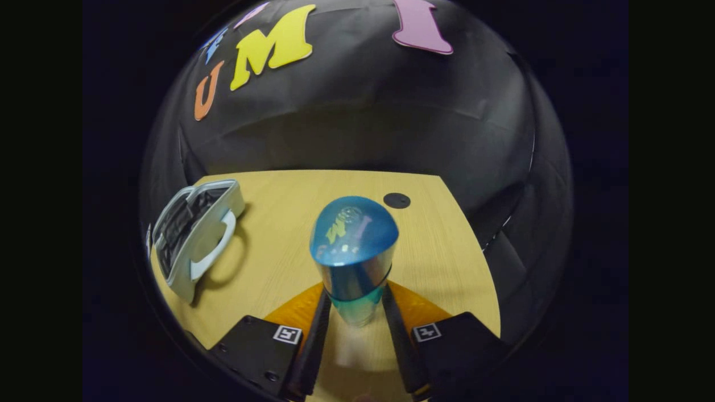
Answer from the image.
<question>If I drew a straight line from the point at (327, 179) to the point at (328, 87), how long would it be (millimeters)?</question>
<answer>~327 mm.</answer>
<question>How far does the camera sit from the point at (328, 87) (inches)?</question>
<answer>~18.2 in.</answer>
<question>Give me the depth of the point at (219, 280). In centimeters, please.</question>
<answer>~22.0 cm.</answer>
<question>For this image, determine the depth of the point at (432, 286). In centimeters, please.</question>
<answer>~21.9 cm.</answer>
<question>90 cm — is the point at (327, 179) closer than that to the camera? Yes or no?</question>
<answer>Yes.</answer>
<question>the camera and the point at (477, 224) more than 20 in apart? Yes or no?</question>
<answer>Yes.</answer>
